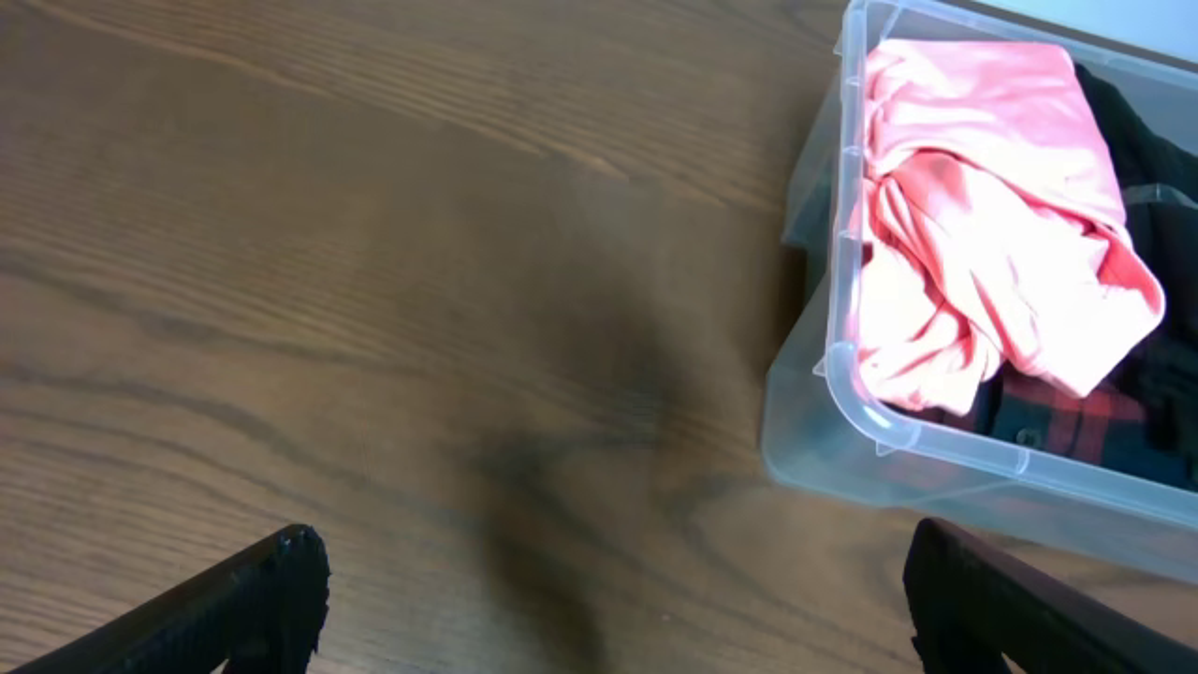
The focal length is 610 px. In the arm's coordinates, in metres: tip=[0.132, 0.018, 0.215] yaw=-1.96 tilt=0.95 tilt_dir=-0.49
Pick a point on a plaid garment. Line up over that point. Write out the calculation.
Plaid garment: at (1092, 429)
Spot straight below the gripper: (533, 624)
Offset right in the image ≈ 0.225 m
Offset up in the image ≈ 0.072 m
Image right, in the arm's axes = (cos(yaw), sin(yaw)) = (cos(-1.96), sin(-1.96)) = (-0.379, -0.925)
Image up, in the arm's axes = (-sin(yaw), cos(yaw)) = (0.925, -0.379)
Move = offset right · image right + offset up · image up = 0.225 · (-0.379, -0.925) + 0.072 · (0.925, -0.379) = (-0.019, -0.235) m
Target = tip + move = (0.132, 0.018) + (-0.019, -0.235) = (0.113, -0.217) m
Length of the move = √((-0.019)² + (-0.235)²) = 0.236 m
Lined up to begin with (within 0.02 m)? 0.236 ≥ 0.02, so no
